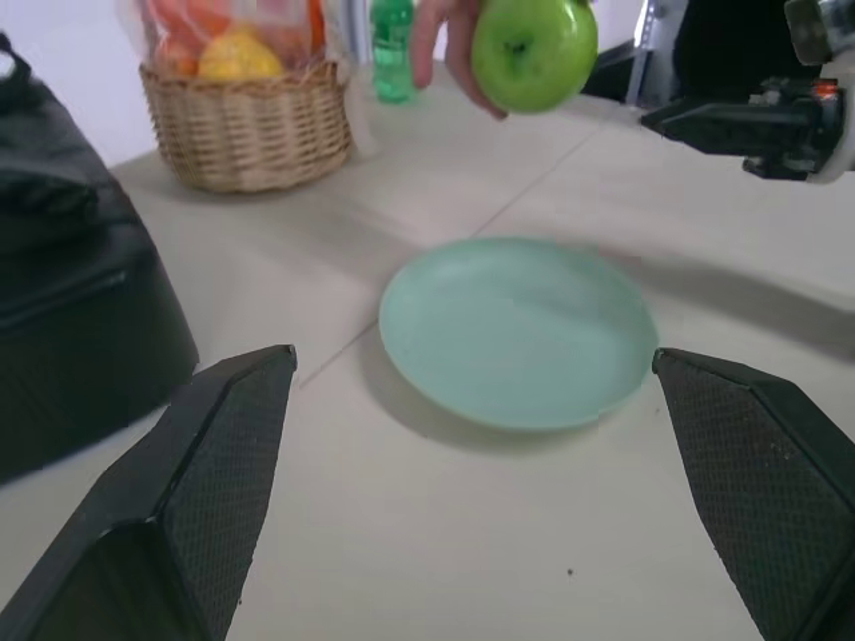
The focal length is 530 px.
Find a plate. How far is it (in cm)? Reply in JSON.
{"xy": [524, 334], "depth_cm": 36.8}
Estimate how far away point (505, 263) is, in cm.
42.3
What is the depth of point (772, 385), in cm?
7.3
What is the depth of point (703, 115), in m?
0.316
